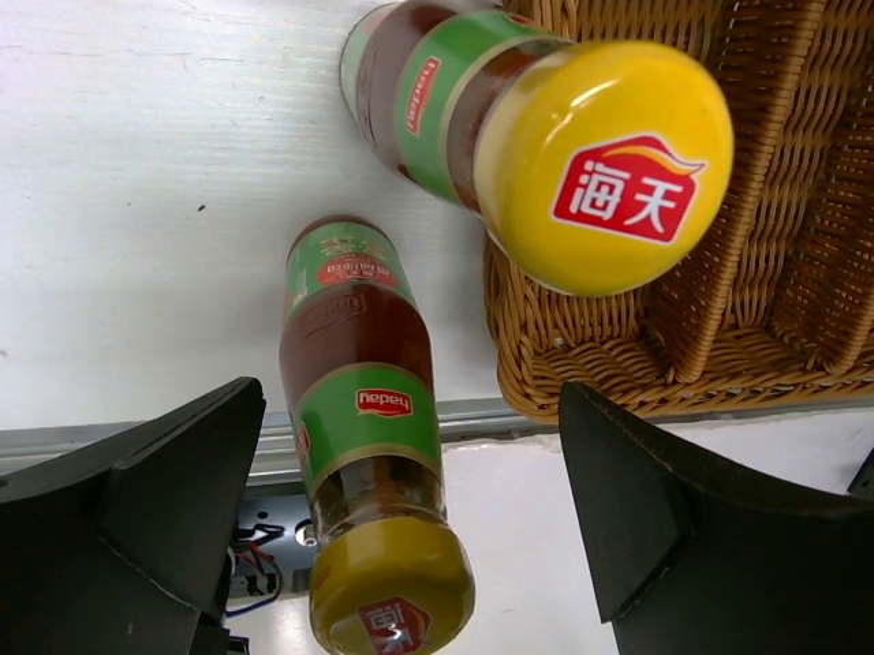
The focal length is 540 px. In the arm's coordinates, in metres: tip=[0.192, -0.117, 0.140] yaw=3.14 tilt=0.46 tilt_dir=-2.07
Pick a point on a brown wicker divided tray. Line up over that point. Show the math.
Brown wicker divided tray: at (759, 321)
Where the gripper would land: (407, 392)
Offset right in the picture ≈ 0.238 m
Offset up in the picture ≈ -0.060 m (measured in the arm's xy plane; from this camera angle, the point appears above the landing spot)
Picture right, in the arm's axes = (cos(yaw), sin(yaw)) = (cos(3.14), sin(3.14)) = (-1.000, 0.002)
Picture up, in the arm's axes = (-sin(yaw), cos(yaw)) = (-0.002, -1.000)
Move = offset right · picture right + offset up · picture up = 0.238 · (-1.000, 0.002) + (-0.060) · (-0.002, -1.000) = (-0.238, 0.060) m
New position = tip + move = (0.192, -0.117) + (-0.238, 0.060) = (-0.046, -0.057) m
Length of the move = √((-0.238)² + 0.060²) = 0.245 m
Lined up already (within 0.02 m)? 0.245 ≥ 0.02, so no
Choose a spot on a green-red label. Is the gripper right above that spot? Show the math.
Green-red label: at (365, 410)
Where the gripper would land: (407, 392)
Offset right in the picture ≈ -0.013 m
Offset up in the picture ≈ 0.006 m (measured in the arm's xy plane; from this camera angle, the point appears below the landing spot)
Picture right, in the arm's axes = (cos(yaw), sin(yaw)) = (cos(3.14), sin(3.14)) = (-1.000, 0.002)
Picture up, in the arm's axes = (-sin(yaw), cos(yaw)) = (-0.002, -1.000)
Move = offset right · picture right + offset up · picture up = -0.013 · (-1.000, 0.002) + 0.006 · (-0.002, -1.000) = (0.013, -0.006) m
New position = tip + move = (0.192, -0.117) + (0.013, -0.006) = (0.205, -0.123) m
Length of the move = √(0.013² + (-0.006)²) = 0.014 m
Lined up (within 0.02 m)? 0.014 < 0.02, so yes
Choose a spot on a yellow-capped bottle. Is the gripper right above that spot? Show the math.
Yellow-capped bottle: at (590, 150)
Where the gripper would land: (407, 392)
Offset right in the picture ≈ 0.012 m
Offset up in the picture ≈ 0.074 m
Picture right, in the arm's axes = (cos(yaw), sin(yaw)) = (cos(3.14), sin(3.14)) = (-1.000, 0.002)
Picture up, in the arm's axes = (-sin(yaw), cos(yaw)) = (-0.002, -1.000)
Move = offset right · picture right + offset up · picture up = 0.012 · (-1.000, 0.002) + 0.074 · (-0.002, -1.000) = (-0.012, -0.074) m
New position = tip + move = (0.192, -0.117) + (-0.012, -0.074) = (0.180, -0.191) m
Length of the move = √((-0.012)² + (-0.074)²) = 0.075 m
Lined up (within 0.02 m)? 0.075 ≥ 0.02, so no
